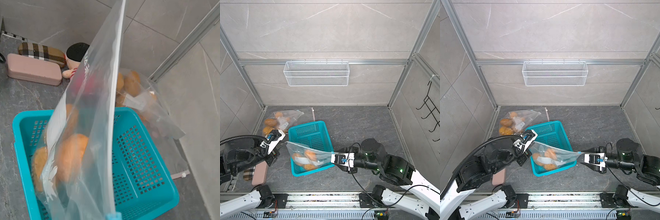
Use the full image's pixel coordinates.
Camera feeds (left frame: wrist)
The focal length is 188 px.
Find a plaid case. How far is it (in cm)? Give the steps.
Pixel: (41, 51)
Edges: (19, 45), (66, 61)
Span in the image = √((66 - 19)² + (61 - 45)²) = 50 px
Actual span ≈ 15.3 cm
Distance from the camera = focal length × actual span / span in the image = 188 × 15.3 / 50 = 57.5 cm
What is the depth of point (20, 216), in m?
0.38
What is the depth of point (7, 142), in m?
0.44
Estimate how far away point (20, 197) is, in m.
0.40
